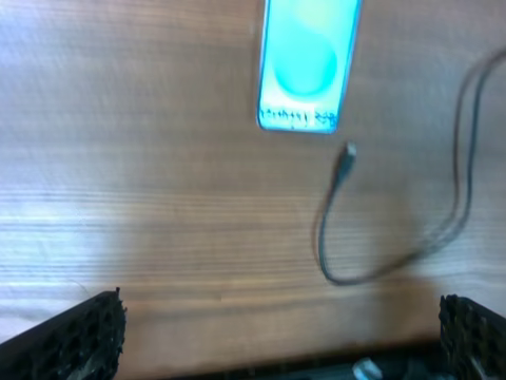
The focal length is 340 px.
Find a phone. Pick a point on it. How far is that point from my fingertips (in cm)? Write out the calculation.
Where the fingertips would meet: pixel (286, 312), depth ≈ 9.5 cm
Phone: pixel (311, 25), depth ≈ 25.5 cm
Forward = object depth - fingertip depth = 25.5 - 9.5 = 16.0 cm
Right of the fingertips ≈ 1.7 cm
Down from the fingertips ≈ -15.7 cm
Straight-line distance = √(forward² + right² + down²) = √(16.0² + 1.7² + (-15.7)²) = 22.5 cm
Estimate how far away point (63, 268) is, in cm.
29.8
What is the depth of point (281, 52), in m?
0.26
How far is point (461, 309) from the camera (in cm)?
9.0
